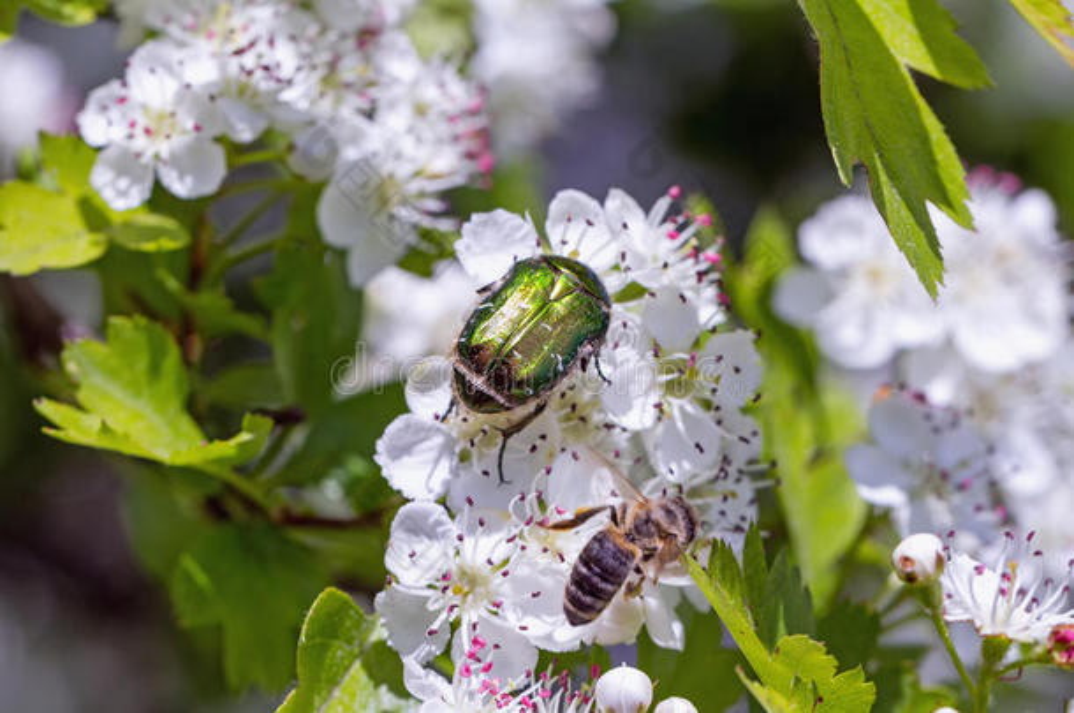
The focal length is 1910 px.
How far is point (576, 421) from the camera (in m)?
0.17
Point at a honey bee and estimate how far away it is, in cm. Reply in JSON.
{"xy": [625, 550], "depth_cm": 15.6}
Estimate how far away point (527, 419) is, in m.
0.16
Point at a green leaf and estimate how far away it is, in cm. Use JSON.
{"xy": [141, 402], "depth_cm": 17.3}
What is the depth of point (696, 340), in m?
0.17
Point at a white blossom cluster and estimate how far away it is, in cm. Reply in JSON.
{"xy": [569, 446], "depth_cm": 16.4}
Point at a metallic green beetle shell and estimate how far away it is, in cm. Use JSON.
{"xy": [529, 333], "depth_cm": 16.1}
